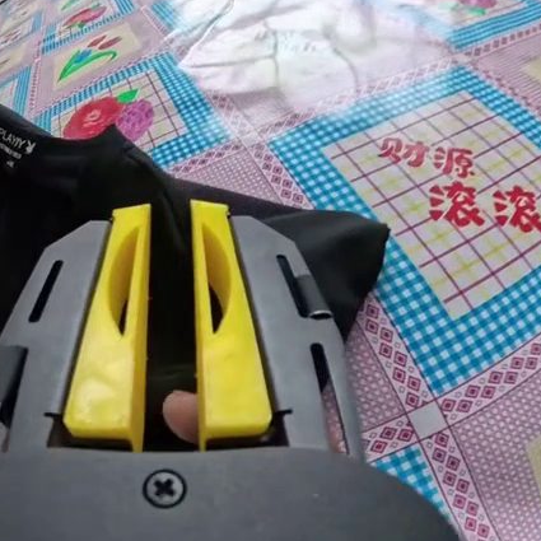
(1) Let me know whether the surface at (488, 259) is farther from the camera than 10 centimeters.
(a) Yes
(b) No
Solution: (a) Yes
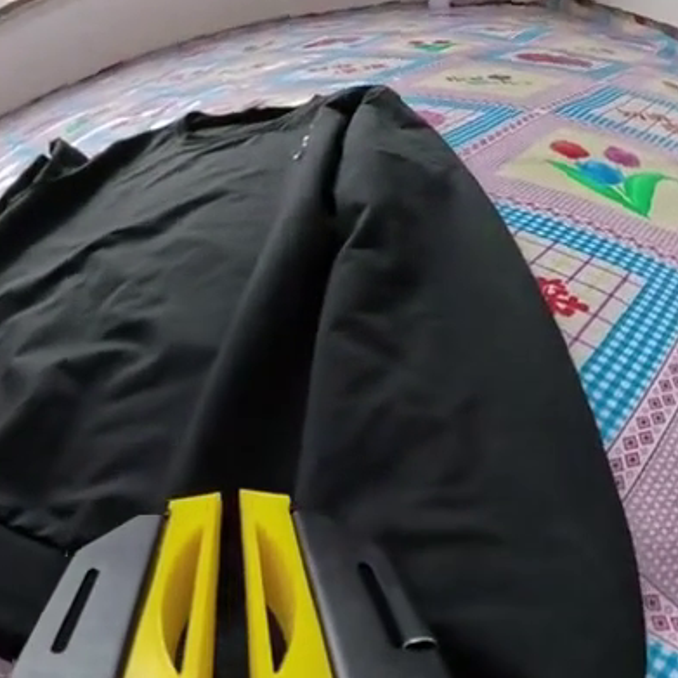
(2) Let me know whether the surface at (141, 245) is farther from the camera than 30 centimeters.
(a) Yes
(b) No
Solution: (a) Yes
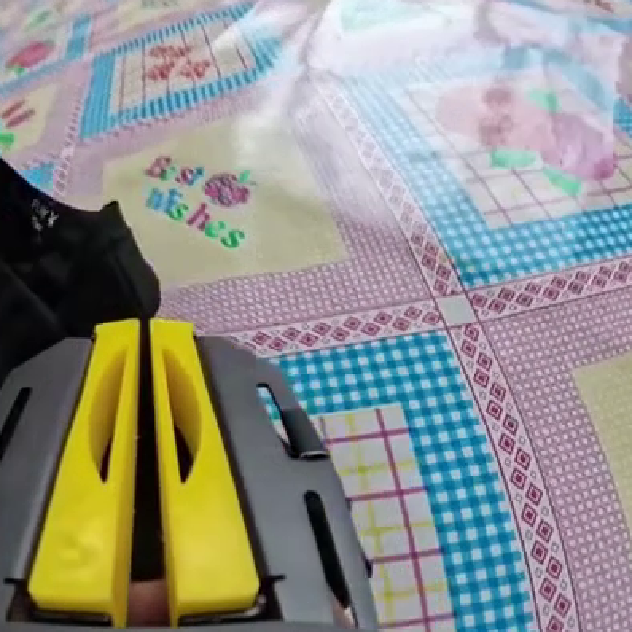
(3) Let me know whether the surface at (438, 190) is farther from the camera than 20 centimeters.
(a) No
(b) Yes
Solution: (b) Yes
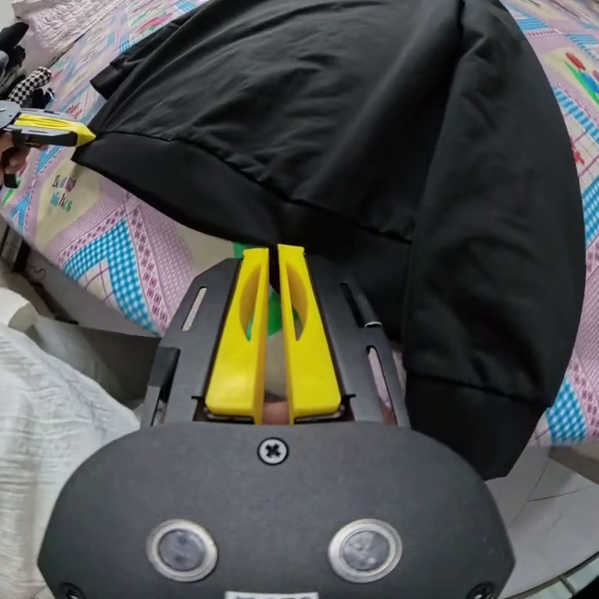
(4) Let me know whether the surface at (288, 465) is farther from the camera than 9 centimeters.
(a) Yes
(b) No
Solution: (b) No
